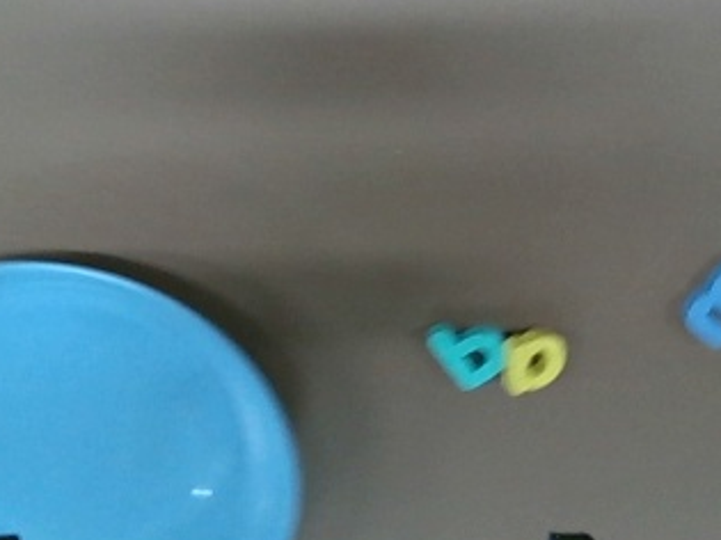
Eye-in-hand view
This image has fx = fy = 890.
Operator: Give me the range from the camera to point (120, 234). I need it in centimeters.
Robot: Roughly 35.1cm from the viewpoint.
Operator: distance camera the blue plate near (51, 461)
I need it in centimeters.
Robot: It's about 38.7cm away.
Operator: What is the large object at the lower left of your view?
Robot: It is a round blue plate.
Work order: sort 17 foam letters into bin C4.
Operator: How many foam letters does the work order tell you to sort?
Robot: 17 foam letters
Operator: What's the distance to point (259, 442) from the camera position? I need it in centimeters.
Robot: That's 37.2cm.
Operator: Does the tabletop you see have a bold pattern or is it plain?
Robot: The tabletop is a plain grey-brown with no bold pattern.
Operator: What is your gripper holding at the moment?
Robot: Nothing.
